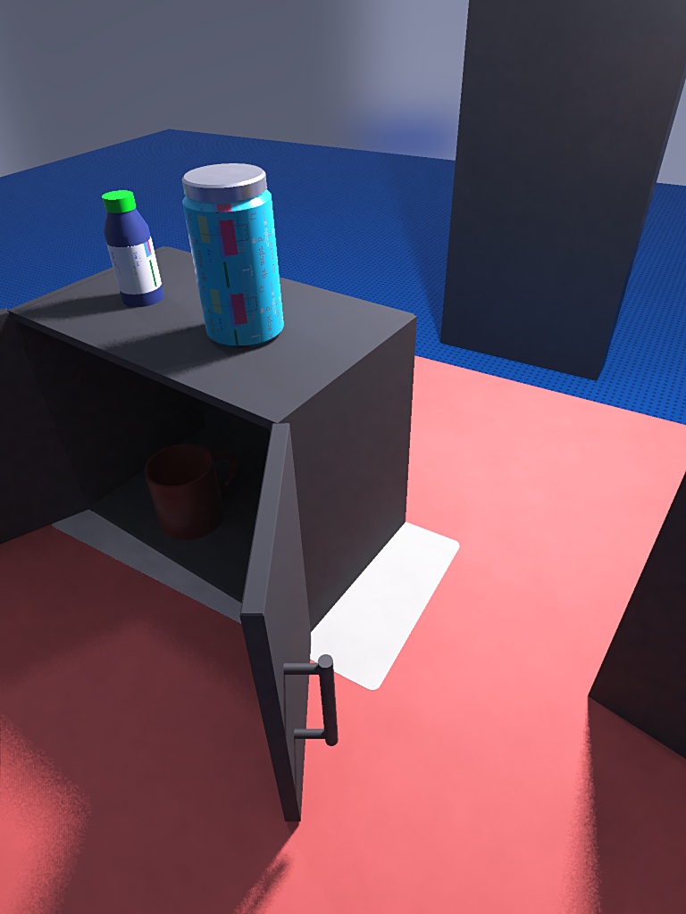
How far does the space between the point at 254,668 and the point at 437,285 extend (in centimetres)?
282.8

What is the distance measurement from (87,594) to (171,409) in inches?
11.74

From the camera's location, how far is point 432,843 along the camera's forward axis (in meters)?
0.52

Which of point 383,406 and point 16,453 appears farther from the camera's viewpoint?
point 16,453

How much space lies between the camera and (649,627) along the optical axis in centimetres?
52.1

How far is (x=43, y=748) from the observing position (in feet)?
1.95

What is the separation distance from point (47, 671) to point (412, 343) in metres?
0.53

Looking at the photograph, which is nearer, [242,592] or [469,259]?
[242,592]

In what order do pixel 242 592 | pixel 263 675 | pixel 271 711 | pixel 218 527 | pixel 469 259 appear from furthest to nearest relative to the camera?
pixel 469 259 → pixel 218 527 → pixel 242 592 → pixel 271 711 → pixel 263 675

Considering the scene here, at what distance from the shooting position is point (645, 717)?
0.58 metres

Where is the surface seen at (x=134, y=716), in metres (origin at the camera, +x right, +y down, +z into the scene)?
(-0.212, 0.264, 0.617)

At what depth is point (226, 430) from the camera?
0.96m

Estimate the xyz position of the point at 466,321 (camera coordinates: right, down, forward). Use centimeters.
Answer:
(49.2, -53.8, 240.8)

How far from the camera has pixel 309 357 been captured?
56.8 cm

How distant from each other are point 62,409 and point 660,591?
2.239 ft

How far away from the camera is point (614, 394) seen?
2.20 m

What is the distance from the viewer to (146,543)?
0.80m
